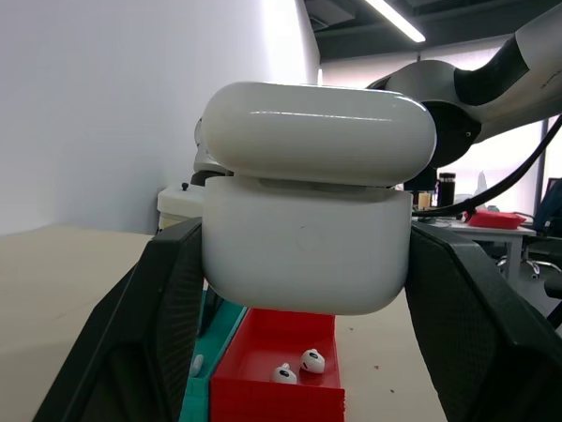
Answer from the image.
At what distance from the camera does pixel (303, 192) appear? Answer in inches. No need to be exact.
Somewhere near 3 inches.
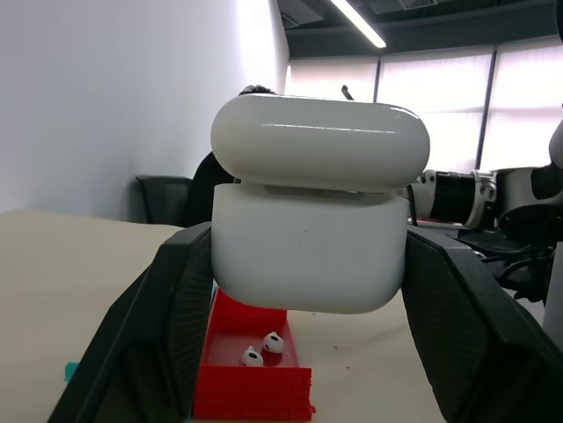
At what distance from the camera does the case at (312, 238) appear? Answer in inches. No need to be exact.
Somewhere near 3 inches.
